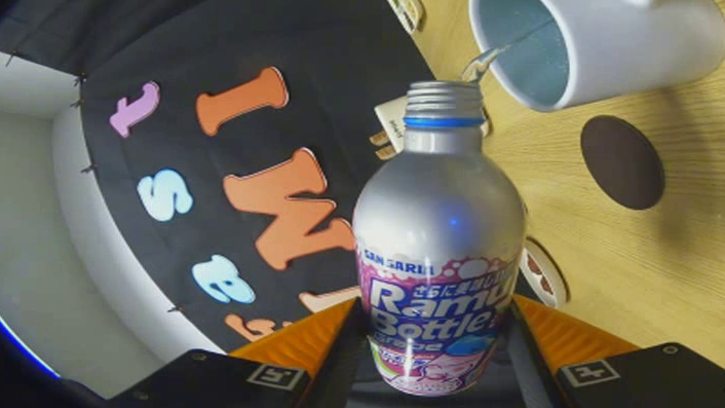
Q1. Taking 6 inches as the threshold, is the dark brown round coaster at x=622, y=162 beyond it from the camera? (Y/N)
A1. Y.

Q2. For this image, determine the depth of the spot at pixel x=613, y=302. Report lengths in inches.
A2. Roughly 13.3 inches from the viewpoint.

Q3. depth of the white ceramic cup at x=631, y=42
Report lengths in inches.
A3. Looks like 3.0 inches.

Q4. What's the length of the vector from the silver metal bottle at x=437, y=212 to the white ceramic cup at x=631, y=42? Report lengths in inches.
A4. About 3.9 inches apart.

